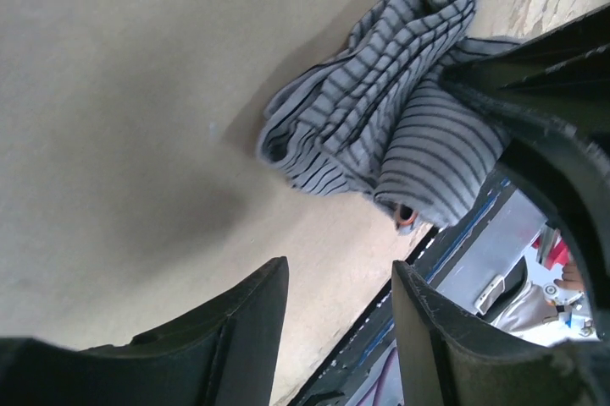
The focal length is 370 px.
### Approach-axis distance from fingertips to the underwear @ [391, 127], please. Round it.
2 inches.

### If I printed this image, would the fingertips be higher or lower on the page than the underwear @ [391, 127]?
Lower.

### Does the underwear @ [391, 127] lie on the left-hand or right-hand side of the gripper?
Right.

